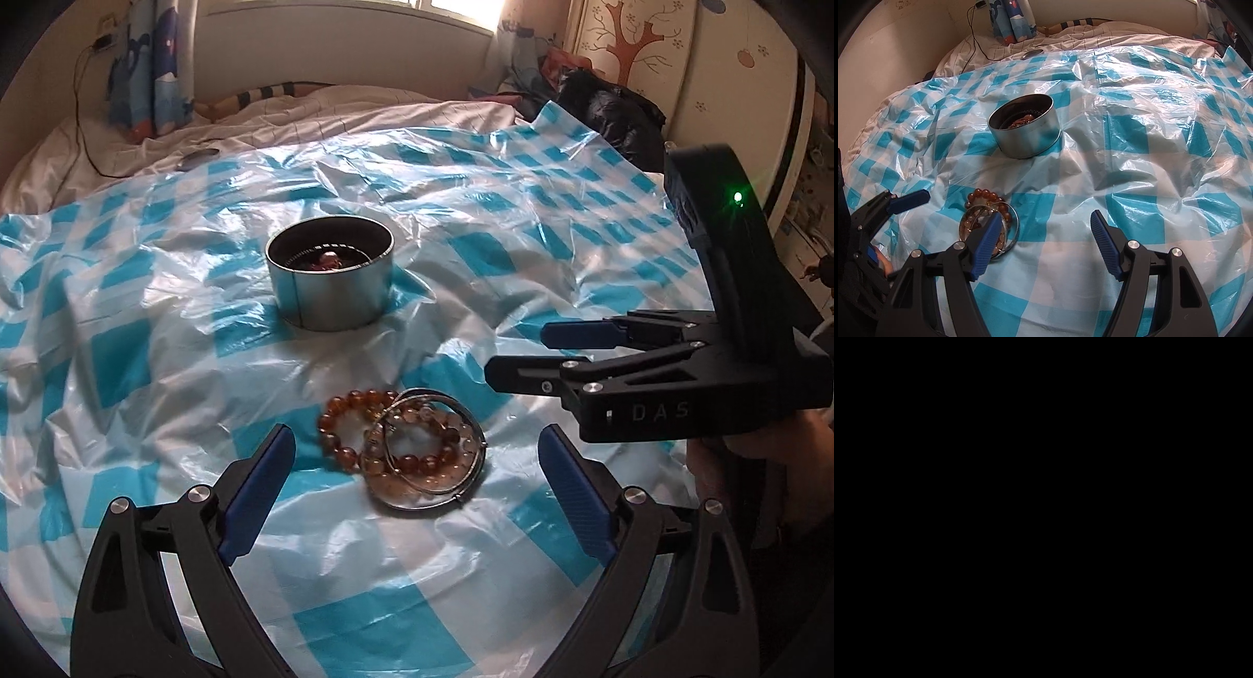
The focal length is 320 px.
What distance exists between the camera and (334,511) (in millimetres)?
137

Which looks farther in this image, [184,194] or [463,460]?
[184,194]

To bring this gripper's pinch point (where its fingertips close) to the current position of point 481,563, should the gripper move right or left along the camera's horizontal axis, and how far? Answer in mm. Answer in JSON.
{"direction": "right", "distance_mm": 31}

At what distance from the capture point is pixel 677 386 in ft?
0.254

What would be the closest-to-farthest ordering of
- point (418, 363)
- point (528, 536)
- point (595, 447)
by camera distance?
1. point (528, 536)
2. point (595, 447)
3. point (418, 363)

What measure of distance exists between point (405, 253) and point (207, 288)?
0.584 feet

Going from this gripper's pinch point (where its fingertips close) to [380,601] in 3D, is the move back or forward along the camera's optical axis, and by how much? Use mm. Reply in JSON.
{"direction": "back", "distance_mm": 27}

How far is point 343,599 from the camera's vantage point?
100mm

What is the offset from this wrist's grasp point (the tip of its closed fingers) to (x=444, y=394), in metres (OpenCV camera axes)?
(0.020, 0.000, 0.074)

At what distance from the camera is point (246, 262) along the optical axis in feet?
0.882

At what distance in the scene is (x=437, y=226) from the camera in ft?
0.999

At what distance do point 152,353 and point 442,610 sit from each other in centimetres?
23.1

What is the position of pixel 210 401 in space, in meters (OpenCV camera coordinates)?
(-0.121, 0.037, 0.161)

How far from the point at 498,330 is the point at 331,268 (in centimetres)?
14.1

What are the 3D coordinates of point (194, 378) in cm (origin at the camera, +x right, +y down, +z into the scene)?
(-13.7, 2.5, 16.6)

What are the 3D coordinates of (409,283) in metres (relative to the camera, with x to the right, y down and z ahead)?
(-0.004, -0.046, 0.261)

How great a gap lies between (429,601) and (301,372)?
145 millimetres

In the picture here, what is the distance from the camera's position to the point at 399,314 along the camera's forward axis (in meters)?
0.242

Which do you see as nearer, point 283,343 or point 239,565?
point 239,565

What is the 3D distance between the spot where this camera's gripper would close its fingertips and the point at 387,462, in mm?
44

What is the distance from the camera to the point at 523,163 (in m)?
0.645

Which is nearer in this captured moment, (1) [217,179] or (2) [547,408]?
(2) [547,408]

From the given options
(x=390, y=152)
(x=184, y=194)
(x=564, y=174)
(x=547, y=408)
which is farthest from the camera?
(x=564, y=174)

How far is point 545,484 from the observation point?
14.8cm

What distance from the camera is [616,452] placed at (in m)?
0.154

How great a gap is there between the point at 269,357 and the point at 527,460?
168mm

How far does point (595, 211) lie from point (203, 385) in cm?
62.5
